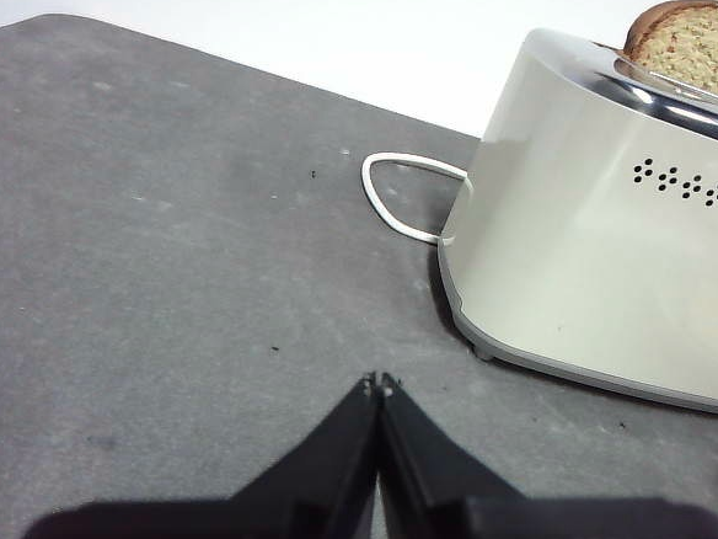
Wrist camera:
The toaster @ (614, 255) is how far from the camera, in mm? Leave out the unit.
296

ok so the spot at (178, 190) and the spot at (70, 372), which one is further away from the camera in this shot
spot at (178, 190)

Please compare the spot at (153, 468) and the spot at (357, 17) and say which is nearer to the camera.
spot at (153, 468)

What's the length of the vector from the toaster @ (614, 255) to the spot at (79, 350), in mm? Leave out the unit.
276

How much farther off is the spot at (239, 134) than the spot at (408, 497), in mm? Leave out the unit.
466

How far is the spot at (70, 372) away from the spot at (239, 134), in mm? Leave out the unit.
336

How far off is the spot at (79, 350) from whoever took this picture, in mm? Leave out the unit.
275

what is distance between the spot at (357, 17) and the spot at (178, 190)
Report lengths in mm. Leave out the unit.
412

